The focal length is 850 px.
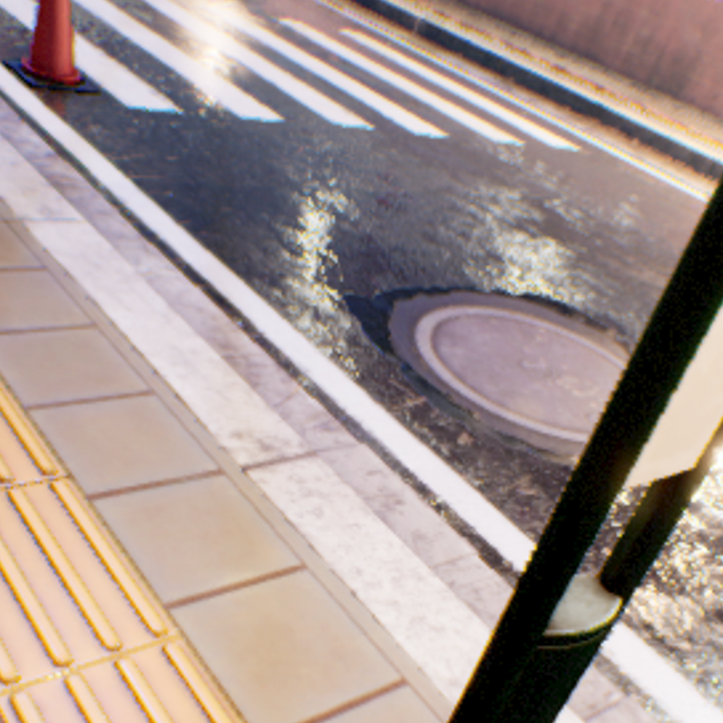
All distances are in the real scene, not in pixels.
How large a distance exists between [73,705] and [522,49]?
34.7 ft

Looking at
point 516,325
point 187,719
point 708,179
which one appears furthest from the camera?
point 708,179

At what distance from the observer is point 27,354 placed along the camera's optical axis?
86.4 inches

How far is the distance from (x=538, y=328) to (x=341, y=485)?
6.79 ft

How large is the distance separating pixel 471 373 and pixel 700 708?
5.27 ft

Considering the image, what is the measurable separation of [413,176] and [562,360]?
2216 mm

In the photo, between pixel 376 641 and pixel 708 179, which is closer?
pixel 376 641

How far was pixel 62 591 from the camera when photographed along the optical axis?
151 cm

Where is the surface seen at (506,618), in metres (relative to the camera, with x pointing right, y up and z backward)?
(0.17, -0.30, -0.93)

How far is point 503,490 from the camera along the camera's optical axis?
2.61 meters

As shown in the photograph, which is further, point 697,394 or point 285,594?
point 285,594

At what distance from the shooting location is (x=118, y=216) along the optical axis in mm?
3682

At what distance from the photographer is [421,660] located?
62.2 inches

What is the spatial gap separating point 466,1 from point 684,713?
471 inches

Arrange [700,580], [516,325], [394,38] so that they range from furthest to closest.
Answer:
[394,38] > [516,325] > [700,580]

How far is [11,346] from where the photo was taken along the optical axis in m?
2.21

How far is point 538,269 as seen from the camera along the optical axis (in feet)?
15.1

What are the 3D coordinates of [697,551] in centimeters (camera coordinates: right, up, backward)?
(106, -61, -259)

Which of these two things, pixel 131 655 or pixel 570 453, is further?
pixel 570 453

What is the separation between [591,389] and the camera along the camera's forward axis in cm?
346

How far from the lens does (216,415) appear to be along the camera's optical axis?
2170 mm

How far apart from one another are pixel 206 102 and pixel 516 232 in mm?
2101

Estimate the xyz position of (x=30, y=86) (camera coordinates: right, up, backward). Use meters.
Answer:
(-1.74, 1.38, -4.91)
